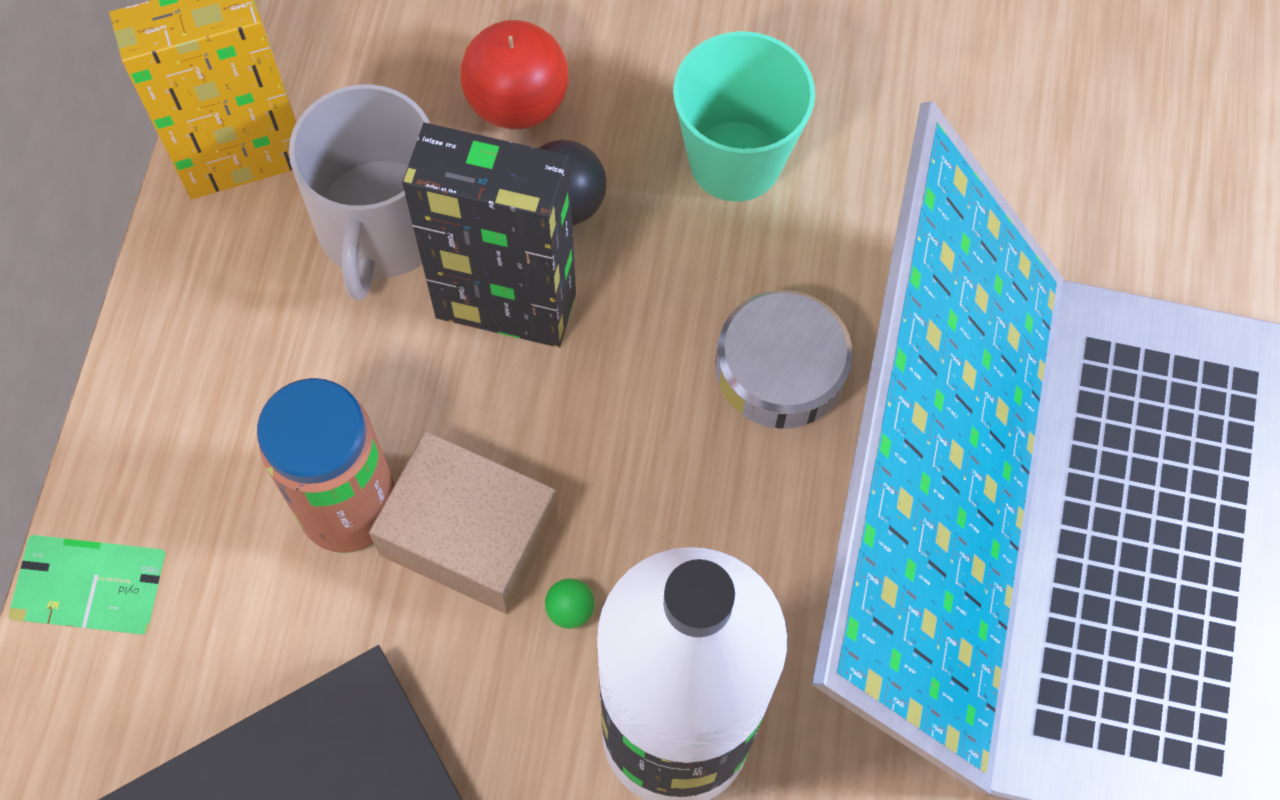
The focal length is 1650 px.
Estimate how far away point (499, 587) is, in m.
0.963
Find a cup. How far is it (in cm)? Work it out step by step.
Pixel: (741, 111)
Edges: (697, 182), (772, 37)
Size in the image = √((772 − 697)² + (182 − 37)²) = 163 px
Real size ≈ 10.6 cm
Distance from the camera = focal length × real size ÷ size in the image = 1650 × 10.6 ÷ 163 = 107.3 cm
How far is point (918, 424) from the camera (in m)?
0.900
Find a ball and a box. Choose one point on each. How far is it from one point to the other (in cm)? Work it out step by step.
Ball: pixel (569, 603), depth ≈ 98.0 cm
Box: pixel (465, 522), depth ≈ 97.8 cm
Offset across the image ≈ 7.8 cm
Depth offset = 98.0 − 97.8 = 0.2 cm
Straight-line distance = √(offset across the image² + depth offset²) = √(7.8² + 0.2²) = 7.8 cm
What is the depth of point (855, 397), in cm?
106.4
